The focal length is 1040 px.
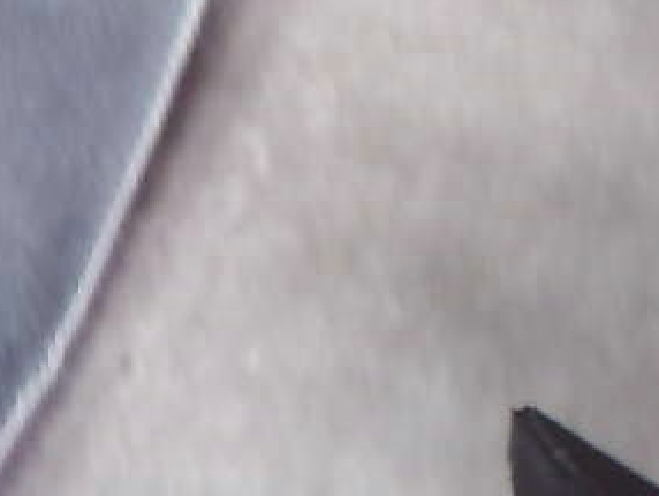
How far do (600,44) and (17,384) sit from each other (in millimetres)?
154

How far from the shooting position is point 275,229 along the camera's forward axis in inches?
9.34

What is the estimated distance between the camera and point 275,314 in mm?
233

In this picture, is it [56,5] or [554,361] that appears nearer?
[554,361]

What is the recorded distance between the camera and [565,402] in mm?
210

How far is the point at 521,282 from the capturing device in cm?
21.8

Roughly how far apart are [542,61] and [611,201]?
0.112ft

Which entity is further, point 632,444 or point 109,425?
point 109,425

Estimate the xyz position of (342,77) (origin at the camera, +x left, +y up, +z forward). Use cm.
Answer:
(-0.3, 3.9, 24.0)

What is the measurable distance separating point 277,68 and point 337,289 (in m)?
0.056

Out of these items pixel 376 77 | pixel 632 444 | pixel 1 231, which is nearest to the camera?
pixel 632 444

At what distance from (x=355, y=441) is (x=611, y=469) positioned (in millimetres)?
112

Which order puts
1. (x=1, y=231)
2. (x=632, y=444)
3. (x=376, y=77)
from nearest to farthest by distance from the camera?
(x=632, y=444) < (x=376, y=77) < (x=1, y=231)

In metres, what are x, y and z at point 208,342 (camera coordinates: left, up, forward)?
(0.027, -0.022, 0.236)

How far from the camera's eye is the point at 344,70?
9.47 inches

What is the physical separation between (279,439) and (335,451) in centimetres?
1.3

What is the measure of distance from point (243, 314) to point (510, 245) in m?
0.061

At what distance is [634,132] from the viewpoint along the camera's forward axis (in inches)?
8.55

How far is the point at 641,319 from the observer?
8.22 inches

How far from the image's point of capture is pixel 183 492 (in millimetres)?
230

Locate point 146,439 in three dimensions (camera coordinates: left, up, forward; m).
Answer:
(0.042, -0.043, 0.236)

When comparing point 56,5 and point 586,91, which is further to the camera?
point 56,5

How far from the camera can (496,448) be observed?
212mm
